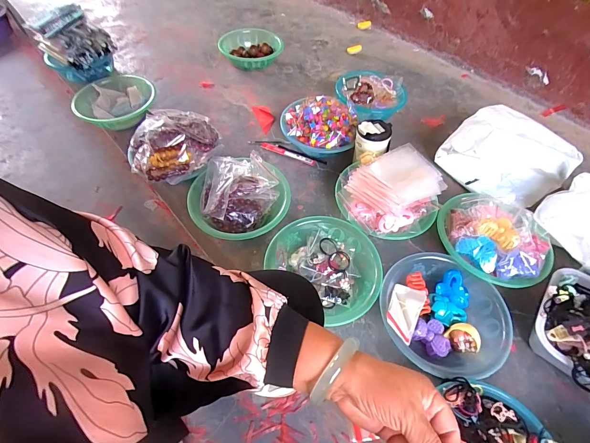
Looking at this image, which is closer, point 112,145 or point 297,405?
point 297,405

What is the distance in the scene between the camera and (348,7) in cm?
151.2

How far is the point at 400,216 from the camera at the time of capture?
2.179ft

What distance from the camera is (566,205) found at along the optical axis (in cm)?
69.8

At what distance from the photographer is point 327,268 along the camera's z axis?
0.661 m

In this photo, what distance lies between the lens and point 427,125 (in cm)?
100.4

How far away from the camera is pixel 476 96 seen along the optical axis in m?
1.079

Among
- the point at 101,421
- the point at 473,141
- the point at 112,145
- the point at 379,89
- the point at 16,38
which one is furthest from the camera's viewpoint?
the point at 16,38

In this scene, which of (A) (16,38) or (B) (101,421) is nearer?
(B) (101,421)

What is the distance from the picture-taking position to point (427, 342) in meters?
0.586

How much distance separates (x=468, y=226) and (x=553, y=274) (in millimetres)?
185

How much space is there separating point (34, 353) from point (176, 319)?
0.409 ft

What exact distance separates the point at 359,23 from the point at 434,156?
933 mm

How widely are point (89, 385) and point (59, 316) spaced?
0.057 metres

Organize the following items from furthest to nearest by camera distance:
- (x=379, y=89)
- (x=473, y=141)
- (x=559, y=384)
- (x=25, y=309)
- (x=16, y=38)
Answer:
1. (x=16, y=38)
2. (x=379, y=89)
3. (x=473, y=141)
4. (x=559, y=384)
5. (x=25, y=309)

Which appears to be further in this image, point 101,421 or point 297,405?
point 297,405

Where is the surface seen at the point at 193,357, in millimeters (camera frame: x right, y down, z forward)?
(-104, 139, 311)

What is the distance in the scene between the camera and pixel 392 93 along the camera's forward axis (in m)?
0.973

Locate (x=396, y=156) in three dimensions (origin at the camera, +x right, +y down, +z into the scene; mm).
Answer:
(247, -157, 740)

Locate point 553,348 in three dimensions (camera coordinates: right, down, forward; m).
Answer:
(0.470, 0.231, 0.553)

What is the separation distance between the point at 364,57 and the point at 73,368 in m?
1.389

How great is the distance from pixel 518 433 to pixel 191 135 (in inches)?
34.29

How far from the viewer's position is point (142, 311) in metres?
0.280
